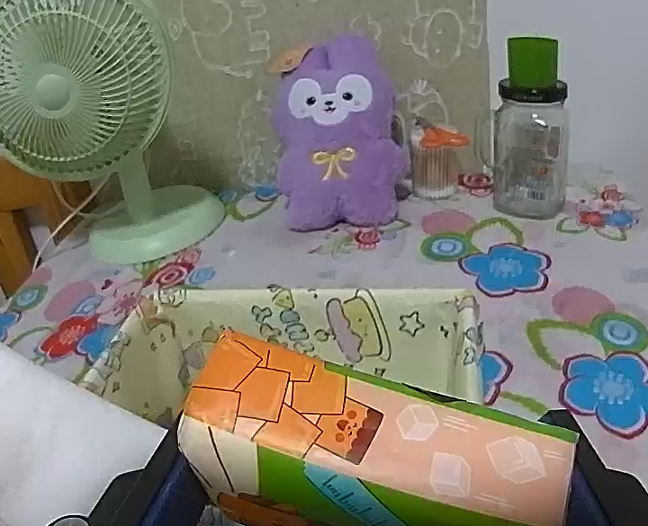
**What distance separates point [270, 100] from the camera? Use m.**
Around 0.692 m.

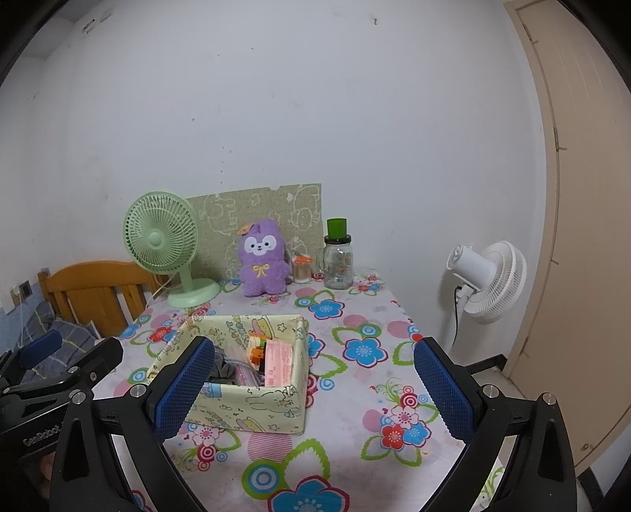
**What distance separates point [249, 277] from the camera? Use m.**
Around 0.655 m.

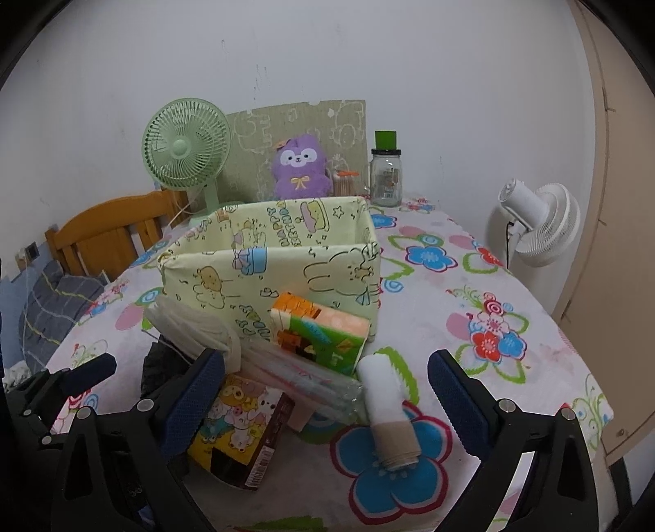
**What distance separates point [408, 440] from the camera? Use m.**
Around 0.137 m.

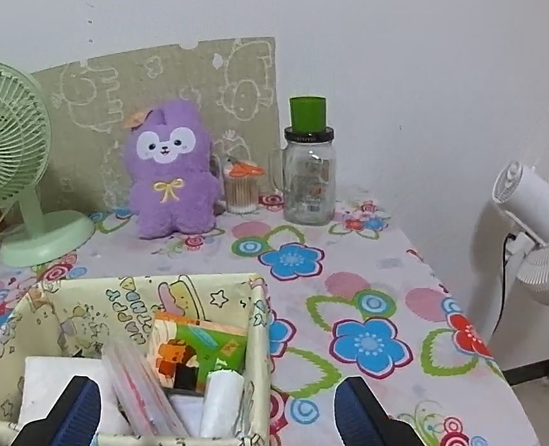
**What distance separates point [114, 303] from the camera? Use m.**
Around 0.298 m.

